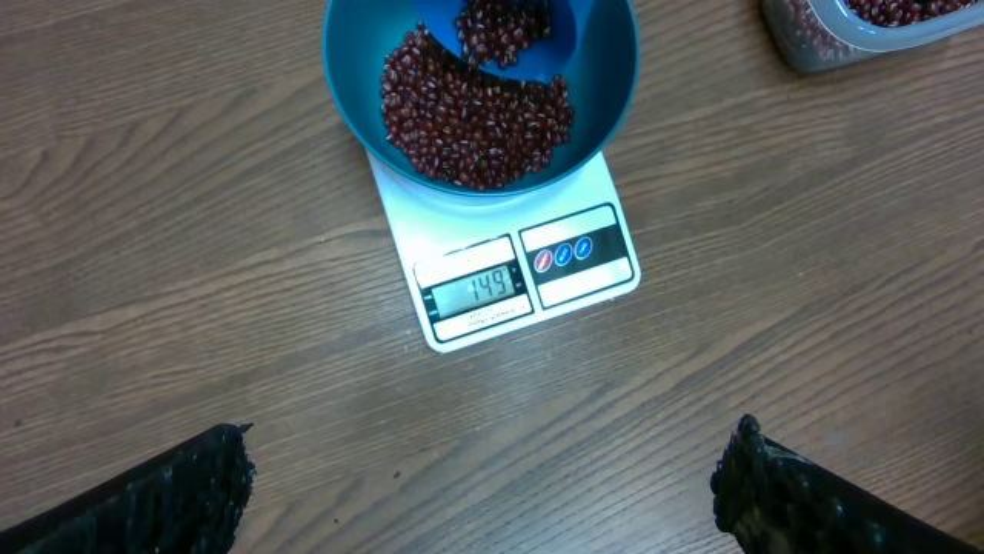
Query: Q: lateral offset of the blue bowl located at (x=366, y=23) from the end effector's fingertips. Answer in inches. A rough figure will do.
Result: left 3 inches
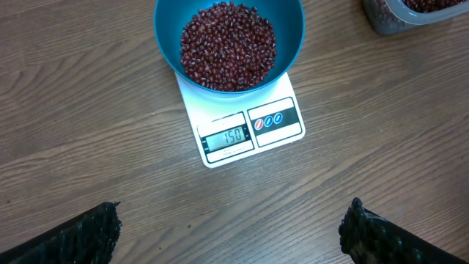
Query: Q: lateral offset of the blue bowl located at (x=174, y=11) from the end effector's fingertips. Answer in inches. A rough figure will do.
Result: left 3 inches
